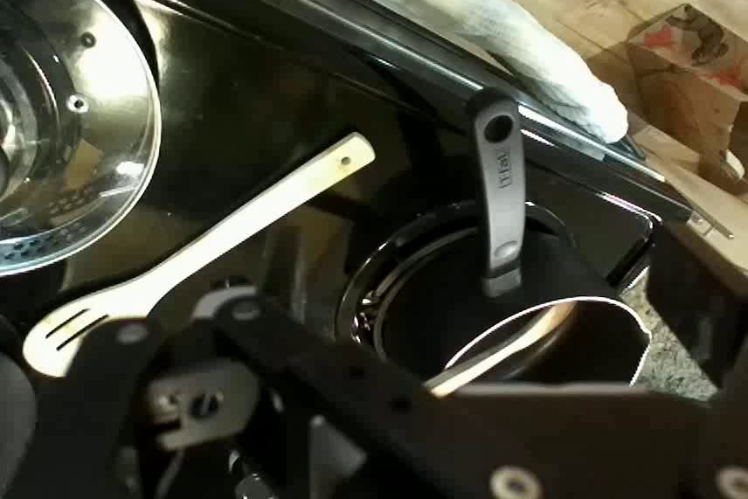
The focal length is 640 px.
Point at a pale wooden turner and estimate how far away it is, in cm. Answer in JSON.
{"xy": [216, 241], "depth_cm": 45.5}
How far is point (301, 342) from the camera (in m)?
0.102
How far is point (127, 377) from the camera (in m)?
0.096
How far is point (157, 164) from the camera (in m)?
0.429
